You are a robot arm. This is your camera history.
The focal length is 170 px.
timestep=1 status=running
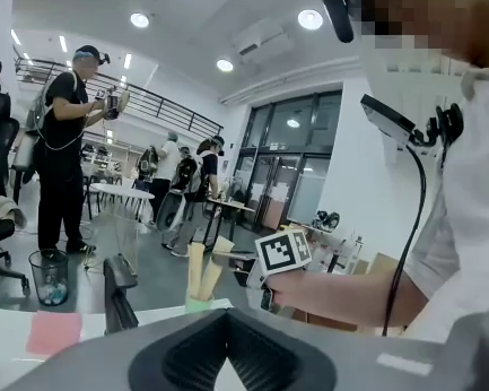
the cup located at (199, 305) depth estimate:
0.32 metres
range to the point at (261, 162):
5.72 metres
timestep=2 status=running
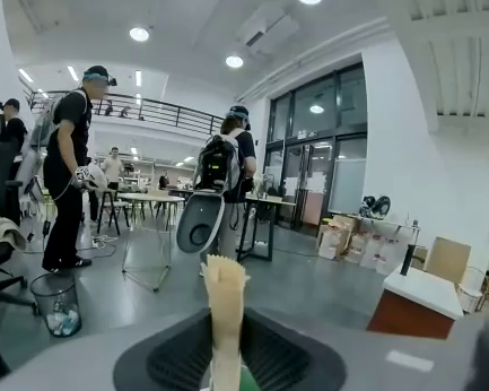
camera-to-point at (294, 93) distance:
5.41 metres
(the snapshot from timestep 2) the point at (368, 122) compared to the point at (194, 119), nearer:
The point at (368, 122)
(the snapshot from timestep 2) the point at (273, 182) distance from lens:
5.69 metres
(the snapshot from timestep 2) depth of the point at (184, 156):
6.05 metres
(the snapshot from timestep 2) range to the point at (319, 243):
2.91 metres
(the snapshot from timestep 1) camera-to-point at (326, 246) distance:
2.91 metres
